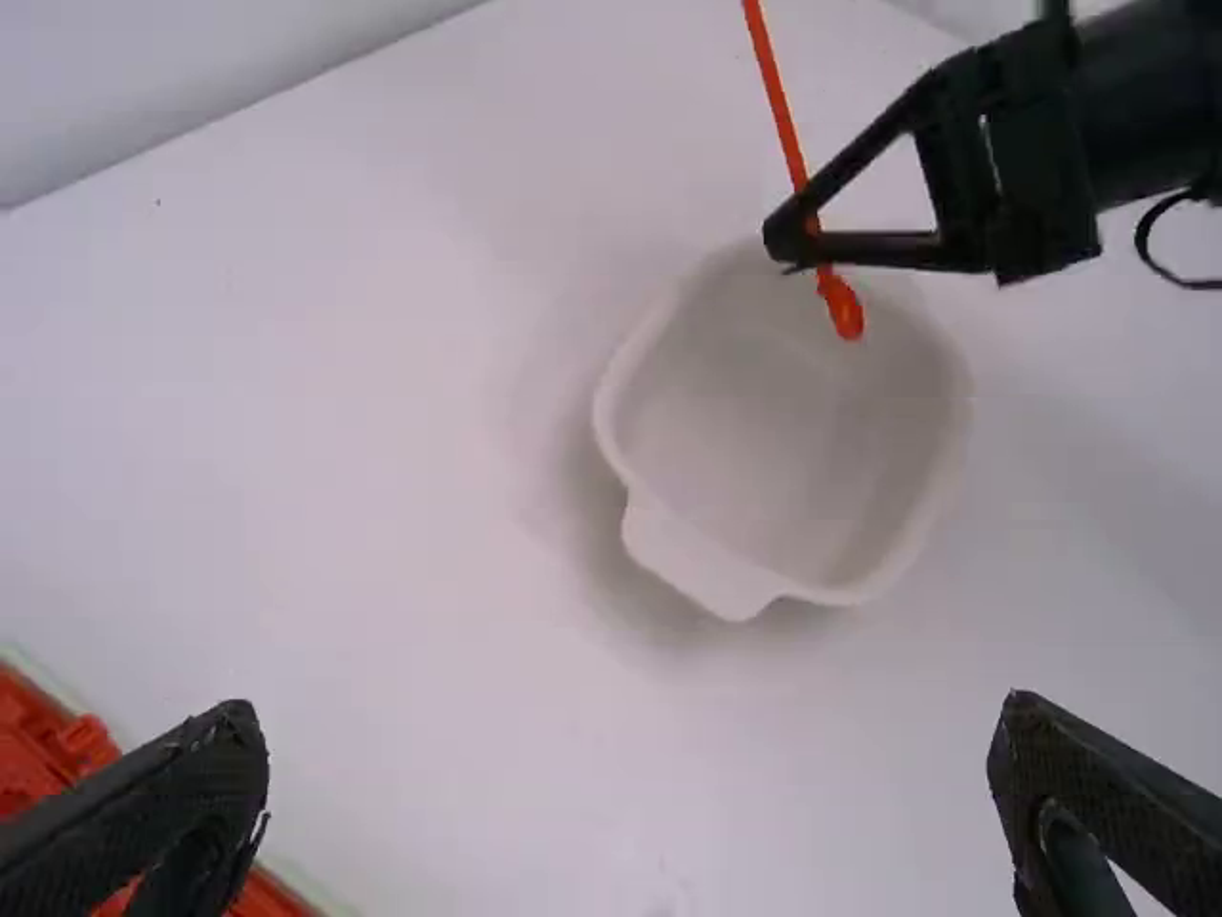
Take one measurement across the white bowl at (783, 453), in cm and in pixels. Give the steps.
True size ≈ 14.8 cm
Edge pixels: (621, 349), (937, 511)
Apparent size = √((937 - 621)² + (511 - 349)²) = 355 px
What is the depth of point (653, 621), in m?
0.29
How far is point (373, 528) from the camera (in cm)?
28.3
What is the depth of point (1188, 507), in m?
0.41
